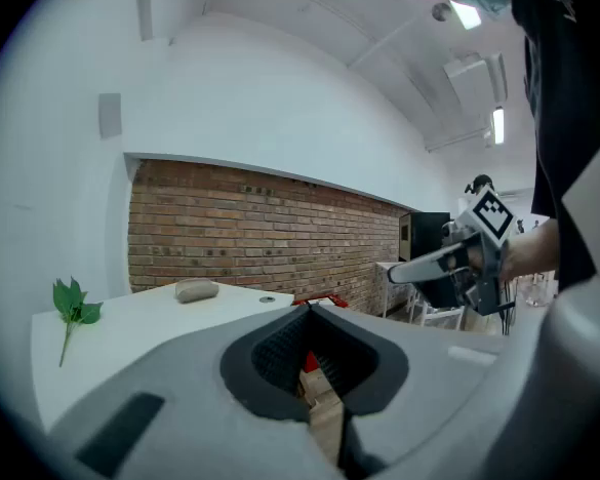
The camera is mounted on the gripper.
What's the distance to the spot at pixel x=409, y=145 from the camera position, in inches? It's 71.2 inches away.
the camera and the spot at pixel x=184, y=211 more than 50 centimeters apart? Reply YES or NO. YES
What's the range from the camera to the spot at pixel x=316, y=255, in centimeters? Approximately 121.5 centimeters.
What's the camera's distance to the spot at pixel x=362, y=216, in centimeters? Looks like 146.5 centimeters.
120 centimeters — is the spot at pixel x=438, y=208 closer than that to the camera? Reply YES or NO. NO
